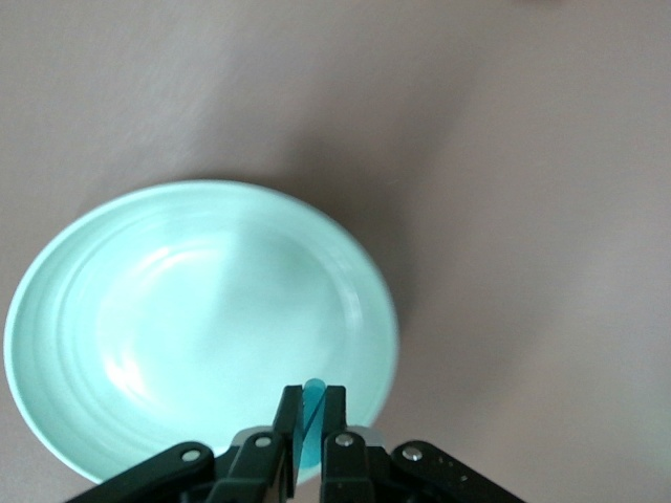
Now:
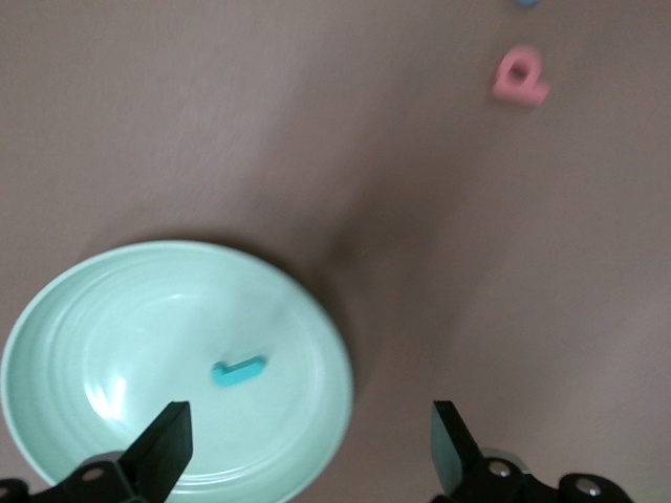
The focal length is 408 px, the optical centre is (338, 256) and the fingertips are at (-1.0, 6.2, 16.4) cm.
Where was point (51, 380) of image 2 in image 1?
[63, 362]
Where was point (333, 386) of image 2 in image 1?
[374, 332]
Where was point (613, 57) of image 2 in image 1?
out of view
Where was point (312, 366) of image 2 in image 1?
[349, 313]
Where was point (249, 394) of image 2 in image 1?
[283, 352]
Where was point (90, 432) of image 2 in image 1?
[114, 414]
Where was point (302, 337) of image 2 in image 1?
[335, 281]
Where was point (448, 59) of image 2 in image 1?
out of view
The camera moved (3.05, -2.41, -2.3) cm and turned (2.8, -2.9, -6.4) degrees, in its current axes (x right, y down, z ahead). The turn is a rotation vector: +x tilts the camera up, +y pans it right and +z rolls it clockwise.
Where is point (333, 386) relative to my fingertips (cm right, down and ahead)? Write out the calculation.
Same point in image 1: (374, 332)
Lens distortion: small
Without the rotation = (374, 332) rotated by (-2.8, 2.9, 6.4) degrees = (385, 358)
Disparity in x = 385 - 333 = 52 px
Pixels from centre = 385 - 338 = 47 px
Depth = (focal length * move right - pixels from centre * move ahead) / disparity = (408 * 3.05 - 47 * (-2.3)) / 52 = (1244.4 - (-108.1)) / 52 = 1352.5 / 52 = 26.0 cm
Right of the camera = (x - centre x) * depth / focal length = (333 - 338) * 26.0 / 408 = -0.3 cm
Down from the camera = (y - centre y) * depth / focal length = (386 - 256) * 26.0 / 408 = 8.3 cm
Offset = (right, down, depth) - fingertips = (-0.3, 8.3, 26.0) - (-1.0, 6.2, 16.4) = (0.7, 2.1, 9.6) cm
Would closing now pinch that exact spot? no
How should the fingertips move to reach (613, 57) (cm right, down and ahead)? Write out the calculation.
Same point in image 1: out of view, so can't triangulate
Estimated depth ~ 23.9 cm
Right of the camera ~ 16.3 cm
Down from the camera ~ -11.8 cm
Offset = (right, down, depth) - fingertips = (16.3, -11.8, 23.9) - (-1.0, 6.2, 16.4) = (17.3, -18.0, 7.5) cm
Would closing now pinch that exact spot? no
